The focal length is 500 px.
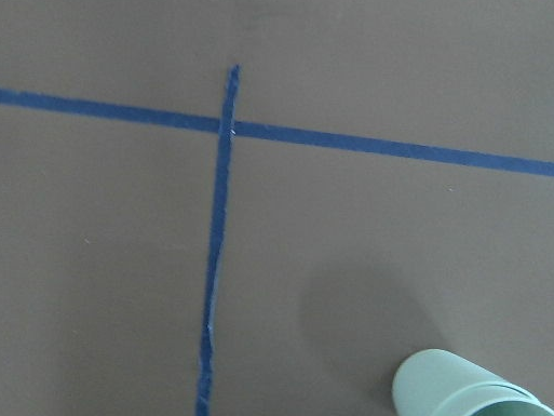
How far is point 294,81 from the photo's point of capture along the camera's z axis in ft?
1.073

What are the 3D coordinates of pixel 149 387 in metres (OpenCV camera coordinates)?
(-0.084, 0.118, 0.336)

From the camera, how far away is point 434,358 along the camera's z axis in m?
0.331

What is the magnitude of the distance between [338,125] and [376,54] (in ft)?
0.175

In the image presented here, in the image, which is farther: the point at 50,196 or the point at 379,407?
the point at 379,407

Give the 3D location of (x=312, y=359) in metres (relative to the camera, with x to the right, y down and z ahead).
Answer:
(0.024, 0.103, 0.343)

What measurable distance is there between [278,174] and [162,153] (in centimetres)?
7.6

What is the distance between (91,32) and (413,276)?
0.866 feet

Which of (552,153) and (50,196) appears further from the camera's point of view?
(552,153)

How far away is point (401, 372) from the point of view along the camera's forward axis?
0.338 meters

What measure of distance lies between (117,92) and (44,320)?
0.154 meters

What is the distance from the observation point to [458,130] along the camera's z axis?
337mm

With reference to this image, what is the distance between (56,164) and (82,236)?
0.048 metres

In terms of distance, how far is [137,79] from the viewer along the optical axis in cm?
32.0

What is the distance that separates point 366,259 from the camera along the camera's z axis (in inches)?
13.40

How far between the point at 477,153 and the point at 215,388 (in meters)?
0.238

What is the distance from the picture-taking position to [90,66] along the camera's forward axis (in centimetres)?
31.7

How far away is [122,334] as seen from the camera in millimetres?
333

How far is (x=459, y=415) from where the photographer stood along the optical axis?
0.853ft

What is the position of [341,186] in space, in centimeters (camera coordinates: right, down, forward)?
(4.3, -1.5, 33.5)
